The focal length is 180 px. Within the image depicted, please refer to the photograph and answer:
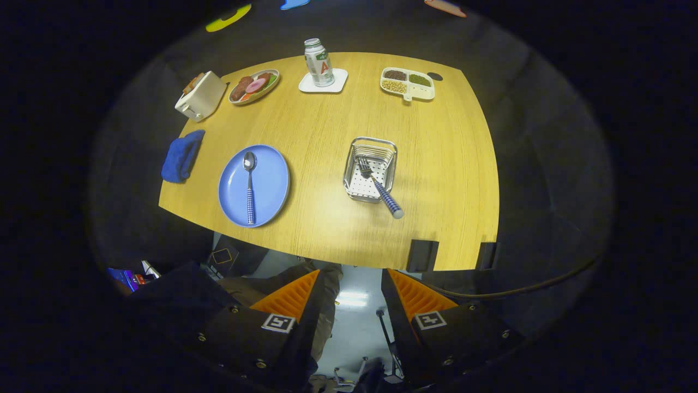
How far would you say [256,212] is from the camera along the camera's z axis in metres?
0.361

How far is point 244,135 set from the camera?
405mm

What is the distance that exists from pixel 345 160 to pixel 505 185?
41.0 centimetres

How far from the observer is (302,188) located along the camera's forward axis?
367 mm

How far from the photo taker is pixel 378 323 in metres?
0.969

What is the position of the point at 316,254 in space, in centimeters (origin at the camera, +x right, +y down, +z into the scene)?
(-7.4, 11.8, 34.5)

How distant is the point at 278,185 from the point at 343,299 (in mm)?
1027

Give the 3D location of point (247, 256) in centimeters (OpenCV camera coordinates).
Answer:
(-62.7, 36.0, 88.5)

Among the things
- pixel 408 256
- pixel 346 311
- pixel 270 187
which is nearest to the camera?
pixel 408 256

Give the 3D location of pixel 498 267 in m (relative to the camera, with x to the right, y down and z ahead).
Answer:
(0.342, 0.171, 0.288)

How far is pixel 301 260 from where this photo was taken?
1116 millimetres

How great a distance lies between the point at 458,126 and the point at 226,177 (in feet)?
1.975

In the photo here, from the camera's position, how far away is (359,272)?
41.47 inches

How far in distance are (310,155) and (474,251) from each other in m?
0.439

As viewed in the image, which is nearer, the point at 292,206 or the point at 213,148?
the point at 292,206

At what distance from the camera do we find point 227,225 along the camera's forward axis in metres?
0.372

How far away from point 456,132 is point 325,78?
0.380 m

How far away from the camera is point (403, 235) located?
0.335 m

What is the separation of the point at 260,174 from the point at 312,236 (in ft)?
0.673

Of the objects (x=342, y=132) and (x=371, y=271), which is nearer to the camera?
(x=342, y=132)

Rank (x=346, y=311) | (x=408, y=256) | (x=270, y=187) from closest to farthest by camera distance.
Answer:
(x=408, y=256)
(x=270, y=187)
(x=346, y=311)

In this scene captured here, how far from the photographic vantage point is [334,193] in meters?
0.360

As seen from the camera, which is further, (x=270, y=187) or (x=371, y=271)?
(x=371, y=271)
